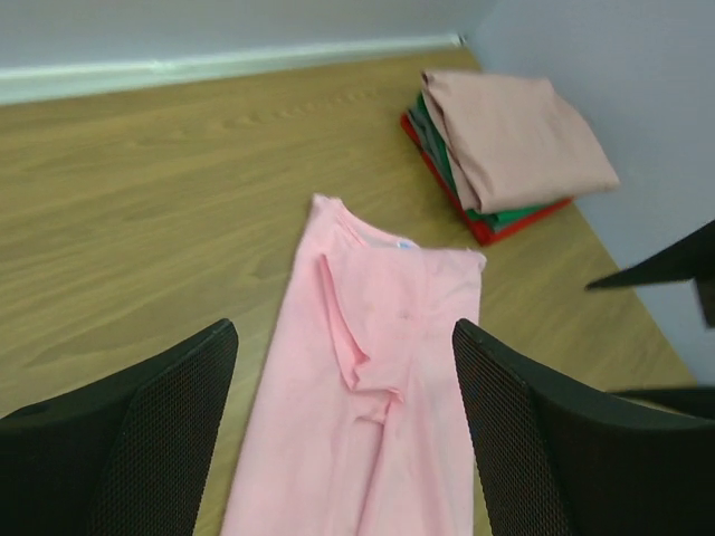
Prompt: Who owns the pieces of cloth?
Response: The photo can't tell us who owns them.

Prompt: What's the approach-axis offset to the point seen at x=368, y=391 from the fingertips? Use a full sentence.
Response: Depth-wise, along the approach, the point seen at x=368, y=391 lies in front of the fingers by 10.6 centimetres.

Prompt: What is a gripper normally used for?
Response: A gripper is normally used for grasping and moving things.

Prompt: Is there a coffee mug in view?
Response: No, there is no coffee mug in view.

